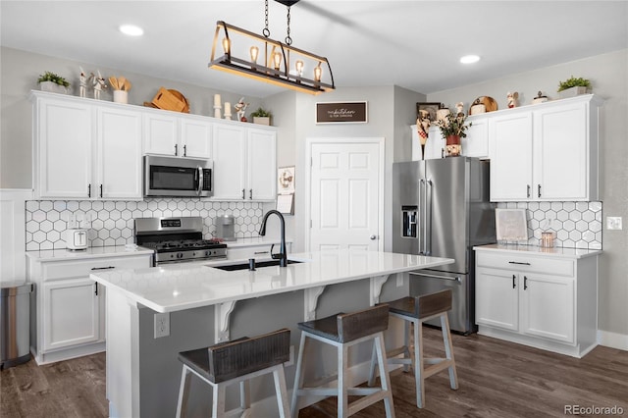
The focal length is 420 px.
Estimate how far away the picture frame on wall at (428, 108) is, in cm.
508.4
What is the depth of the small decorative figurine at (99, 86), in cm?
404.3
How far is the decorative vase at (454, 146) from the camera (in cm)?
452.9
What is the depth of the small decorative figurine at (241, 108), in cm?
509.0
